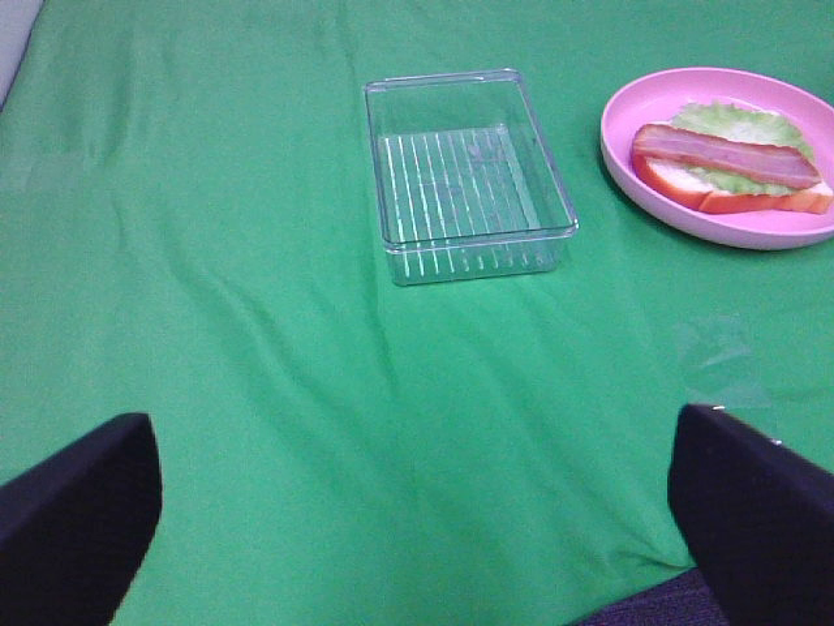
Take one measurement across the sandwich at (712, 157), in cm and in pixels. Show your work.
True span ≈ 14.1 cm
Endpoints: (631, 157), (812, 157)
Span in pixels = 812 - 631 = 181 px
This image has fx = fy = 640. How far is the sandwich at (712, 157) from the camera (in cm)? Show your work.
Depth = focal length * true span / span in pixels = 640 * 14.1 / 181 = 49.9 cm
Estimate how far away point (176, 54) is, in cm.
65.5
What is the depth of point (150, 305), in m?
0.452
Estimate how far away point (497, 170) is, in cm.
54.2
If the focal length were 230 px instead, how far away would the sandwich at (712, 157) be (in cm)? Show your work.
Depth = focal length * true span / span in pixels = 230 * 14.1 / 181 = 17.9 cm
